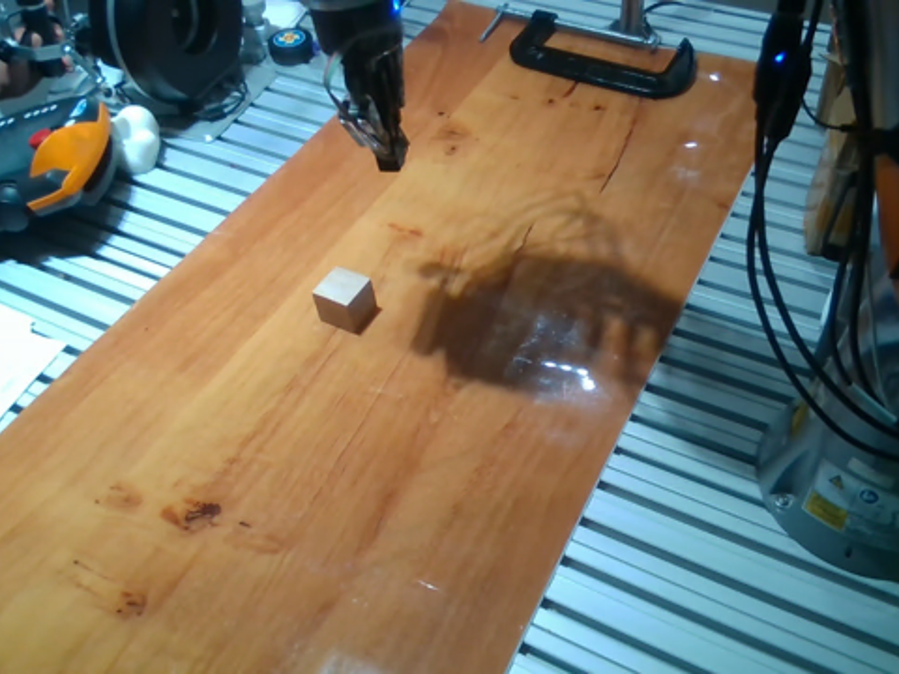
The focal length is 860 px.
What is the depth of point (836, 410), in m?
0.695
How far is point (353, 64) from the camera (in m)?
0.741
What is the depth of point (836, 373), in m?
0.696
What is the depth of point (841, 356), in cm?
69.5
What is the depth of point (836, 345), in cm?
70.4
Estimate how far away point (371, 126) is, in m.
0.765
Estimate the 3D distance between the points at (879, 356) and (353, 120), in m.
0.478
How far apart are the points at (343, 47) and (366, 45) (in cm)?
1.9
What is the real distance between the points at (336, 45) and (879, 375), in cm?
51.9
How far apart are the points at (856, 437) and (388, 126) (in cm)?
49.1
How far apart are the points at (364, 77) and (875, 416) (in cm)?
50.6
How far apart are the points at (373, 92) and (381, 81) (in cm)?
1.2
